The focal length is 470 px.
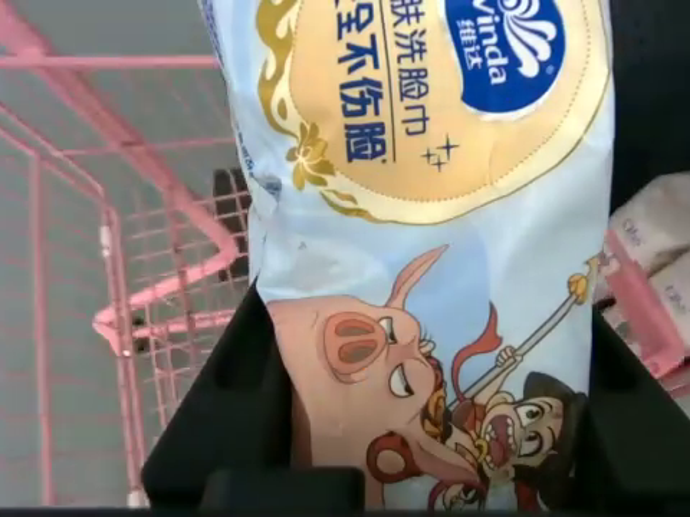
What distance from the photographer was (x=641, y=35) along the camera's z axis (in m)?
0.45

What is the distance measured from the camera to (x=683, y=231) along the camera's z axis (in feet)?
1.34

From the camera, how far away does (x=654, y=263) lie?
0.44 m

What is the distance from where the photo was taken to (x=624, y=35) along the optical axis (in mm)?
447
